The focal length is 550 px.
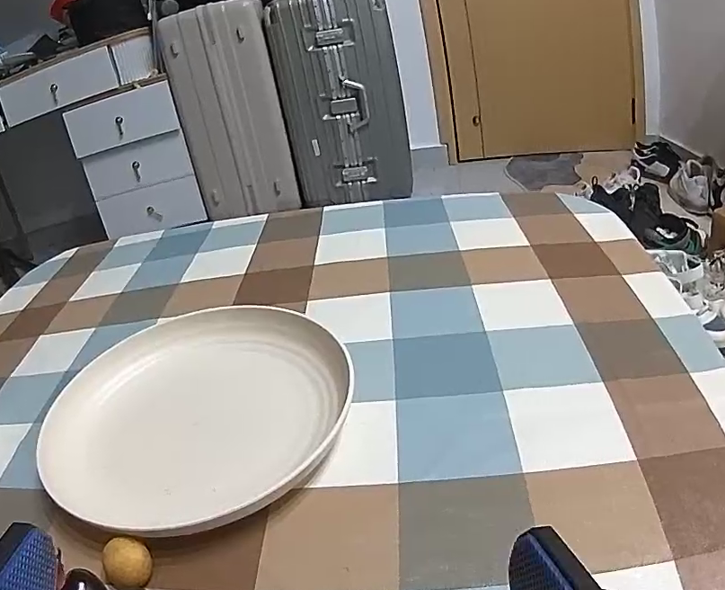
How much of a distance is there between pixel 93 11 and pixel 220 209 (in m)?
0.77

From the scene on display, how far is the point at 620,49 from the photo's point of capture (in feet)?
6.57

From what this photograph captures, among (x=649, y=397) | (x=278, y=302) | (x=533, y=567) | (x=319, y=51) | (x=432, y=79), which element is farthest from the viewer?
(x=432, y=79)

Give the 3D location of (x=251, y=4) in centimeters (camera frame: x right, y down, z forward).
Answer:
(-28.5, -84.7, 141.4)

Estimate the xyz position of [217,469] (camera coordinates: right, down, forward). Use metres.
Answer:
(-0.079, 0.096, 0.287)

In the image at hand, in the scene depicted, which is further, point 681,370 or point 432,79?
point 432,79

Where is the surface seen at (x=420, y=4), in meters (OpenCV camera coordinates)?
(0.252, -1.104, 1.887)

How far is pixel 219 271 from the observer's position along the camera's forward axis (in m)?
0.52

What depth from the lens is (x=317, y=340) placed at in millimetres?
357

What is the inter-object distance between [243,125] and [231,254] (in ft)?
3.69

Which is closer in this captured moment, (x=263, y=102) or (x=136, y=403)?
(x=136, y=403)

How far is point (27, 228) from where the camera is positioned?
2.03 meters

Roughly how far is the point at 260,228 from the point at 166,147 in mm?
1147

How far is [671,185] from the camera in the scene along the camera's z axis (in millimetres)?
1697

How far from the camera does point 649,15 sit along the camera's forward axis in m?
1.91

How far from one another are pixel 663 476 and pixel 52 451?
35.3 centimetres

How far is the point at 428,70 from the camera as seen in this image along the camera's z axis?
2015 mm

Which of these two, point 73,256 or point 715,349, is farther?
point 73,256

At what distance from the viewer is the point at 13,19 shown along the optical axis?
1605 mm

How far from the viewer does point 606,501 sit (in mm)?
242

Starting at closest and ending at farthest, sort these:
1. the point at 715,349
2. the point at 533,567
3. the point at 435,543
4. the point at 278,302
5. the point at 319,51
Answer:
the point at 533,567
the point at 435,543
the point at 715,349
the point at 278,302
the point at 319,51

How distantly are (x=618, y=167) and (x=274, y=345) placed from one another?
2.06 metres

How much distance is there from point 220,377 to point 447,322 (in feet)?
0.54
